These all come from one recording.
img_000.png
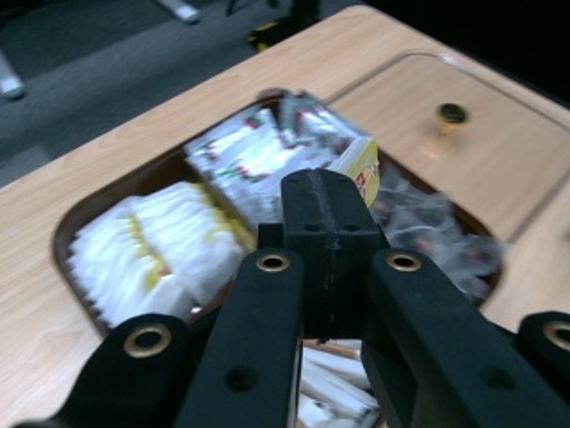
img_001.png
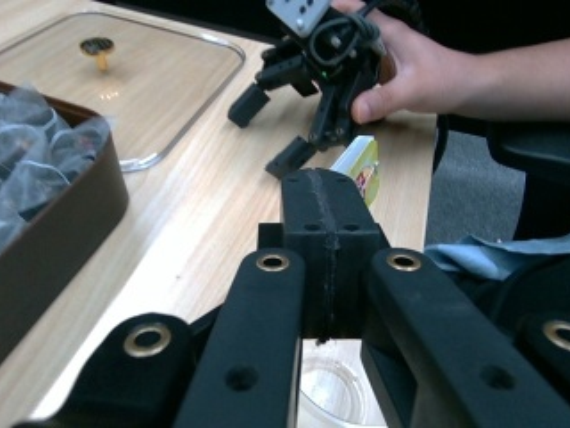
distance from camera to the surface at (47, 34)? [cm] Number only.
45.3
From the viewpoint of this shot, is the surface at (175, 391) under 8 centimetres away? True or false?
true
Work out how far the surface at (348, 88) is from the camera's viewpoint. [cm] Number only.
29.8
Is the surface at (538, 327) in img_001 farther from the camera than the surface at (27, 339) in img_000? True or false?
false
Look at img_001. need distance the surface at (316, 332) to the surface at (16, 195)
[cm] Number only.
20.8
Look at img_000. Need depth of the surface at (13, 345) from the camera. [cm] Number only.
29.6
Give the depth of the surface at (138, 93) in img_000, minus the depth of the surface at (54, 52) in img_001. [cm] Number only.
109.8
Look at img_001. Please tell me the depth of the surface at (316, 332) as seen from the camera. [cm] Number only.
9.3
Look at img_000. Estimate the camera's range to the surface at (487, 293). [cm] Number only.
26.2
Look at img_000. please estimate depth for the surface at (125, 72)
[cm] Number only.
160.4
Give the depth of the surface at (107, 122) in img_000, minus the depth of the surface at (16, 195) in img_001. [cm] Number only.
121.9
